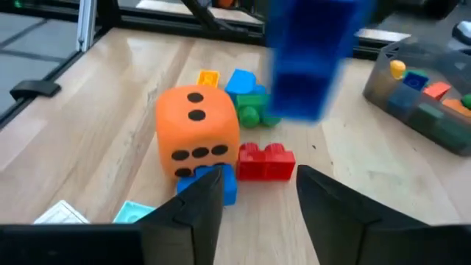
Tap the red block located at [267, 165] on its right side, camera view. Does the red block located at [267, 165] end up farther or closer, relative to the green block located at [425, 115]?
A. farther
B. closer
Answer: A
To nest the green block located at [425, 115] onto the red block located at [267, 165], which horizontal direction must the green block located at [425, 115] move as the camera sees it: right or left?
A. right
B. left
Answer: B
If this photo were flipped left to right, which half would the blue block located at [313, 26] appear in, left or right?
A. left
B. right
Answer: A
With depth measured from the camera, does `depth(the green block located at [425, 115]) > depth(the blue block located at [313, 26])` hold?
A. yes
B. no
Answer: A
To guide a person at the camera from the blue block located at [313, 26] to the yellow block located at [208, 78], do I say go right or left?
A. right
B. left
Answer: B
